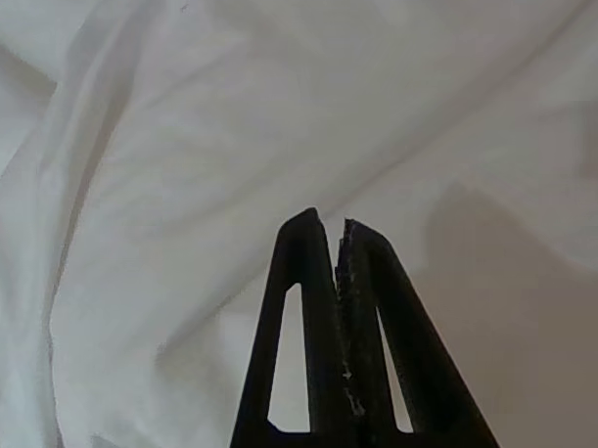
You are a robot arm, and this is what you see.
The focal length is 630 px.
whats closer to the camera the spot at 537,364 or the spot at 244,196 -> The spot at 537,364 sits closer.
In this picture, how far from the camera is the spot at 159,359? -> 8.1 inches or so.
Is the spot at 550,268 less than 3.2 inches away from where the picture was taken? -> Nope
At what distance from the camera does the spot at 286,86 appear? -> I'd estimate 8.5 inches.
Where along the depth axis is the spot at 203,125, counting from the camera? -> Somewhere near 8.6 inches.
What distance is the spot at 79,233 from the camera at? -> Depth: 8.9 inches.
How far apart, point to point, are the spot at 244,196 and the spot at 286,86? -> roughly 1.6 inches
